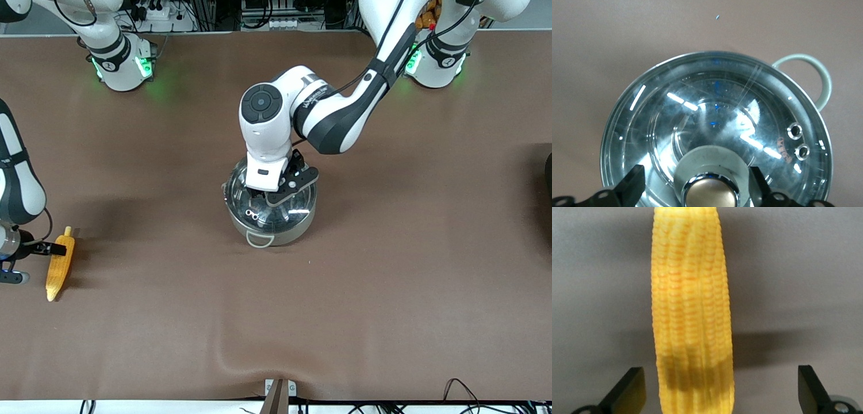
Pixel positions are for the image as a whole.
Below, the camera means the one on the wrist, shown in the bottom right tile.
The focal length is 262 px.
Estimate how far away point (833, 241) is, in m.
0.177
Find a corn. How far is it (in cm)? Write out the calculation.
Position in the image: (690, 313)
Endpoints: (652, 291), (728, 286)
Size in the image = sqrt((728 - 652)^2 + (291 - 286)^2) = 76 px
Real size ≈ 4.4 cm
Depth = focal length * real size / size in the image = 262 * 4.4 / 76 = 15.2 cm
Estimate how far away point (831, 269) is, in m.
0.181
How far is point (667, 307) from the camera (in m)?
0.146
